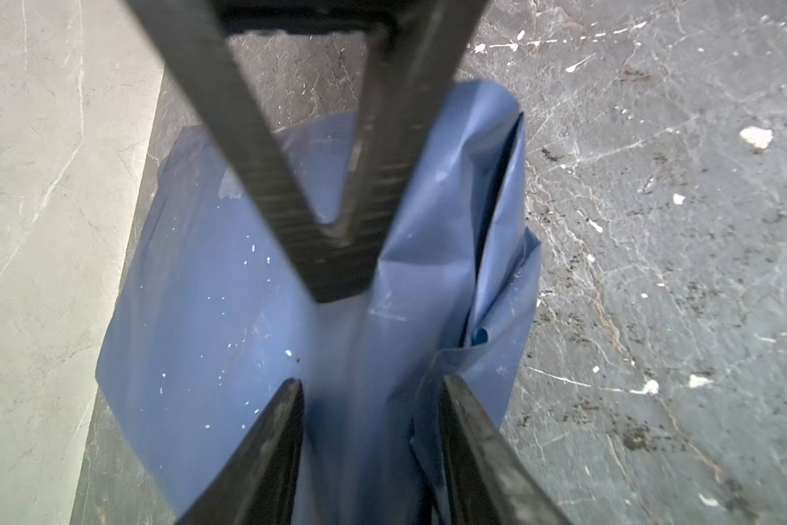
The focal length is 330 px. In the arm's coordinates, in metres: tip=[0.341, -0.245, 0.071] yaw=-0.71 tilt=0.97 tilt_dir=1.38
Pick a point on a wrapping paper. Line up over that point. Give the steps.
Wrapping paper: pixel (218, 301)
Where the gripper would land: (373, 404)
Error right in the picture ≈ -0.067 m
Error up in the picture ≈ 0.030 m
Picture right, in the arm's axes = (cos(yaw), sin(yaw)) = (cos(-0.71), sin(-0.71)) = (0.758, -0.652)
Picture up, in the arm's axes = (-sin(yaw), cos(yaw)) = (0.652, 0.758)
Move = error right * picture right + error up * picture up = -0.067 * (0.758, -0.652) + 0.030 * (0.652, 0.758) = (-0.031, 0.066) m
New position = tip + move = (0.341, -0.245) + (-0.031, 0.066) = (0.310, -0.179) m
Distance to move = sqrt((-0.031)^2 + 0.066^2) = 0.073 m
Already lined up (within 0.02 m)? 0.073 >= 0.02, so no
